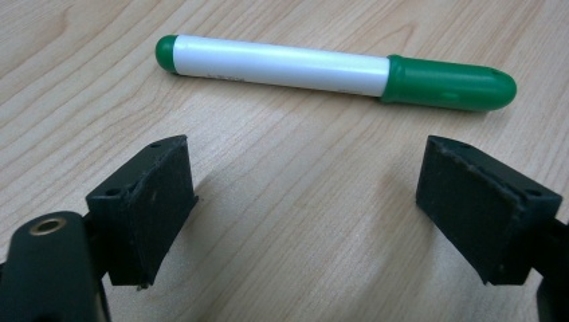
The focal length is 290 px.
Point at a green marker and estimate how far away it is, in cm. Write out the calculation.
Position in the image: (469, 87)
Edge pixels: (156, 53), (515, 91)
Apparent size = sqrt((515 - 156)^2 + (91 - 53)^2) = 361 px
Real size ≈ 13.3 cm
Distance from the camera = focal length * real size / apparent size = 290 * 13.3 / 361 = 10.7 cm
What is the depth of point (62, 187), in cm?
10.1
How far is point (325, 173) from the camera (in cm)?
10.4
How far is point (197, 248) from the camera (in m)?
0.093
